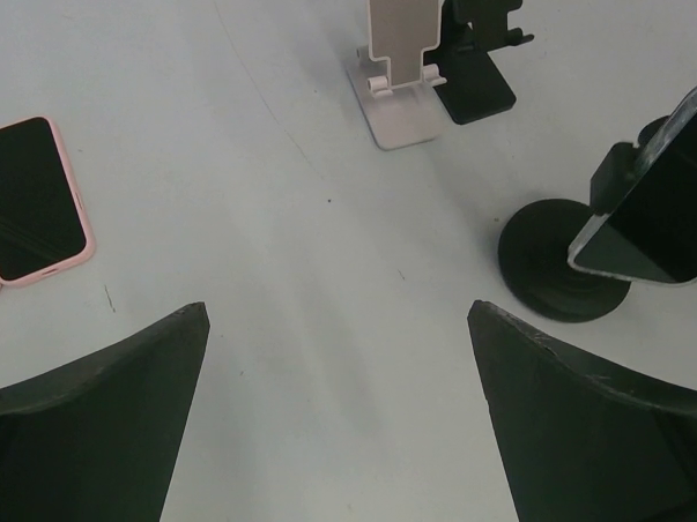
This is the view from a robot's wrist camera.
### Ignoring left-right and up-down, how far ahead of the fingers along the gripper's pointing direction is the pink case at <87, 253>, in cm?
14.8 cm

### Say whether the black phone stand at <476, 94> is less than 20 cm from the pincer tips.
no

### Does the pink case at <87, 253> lie on the left-hand or right-hand side of the gripper?
left

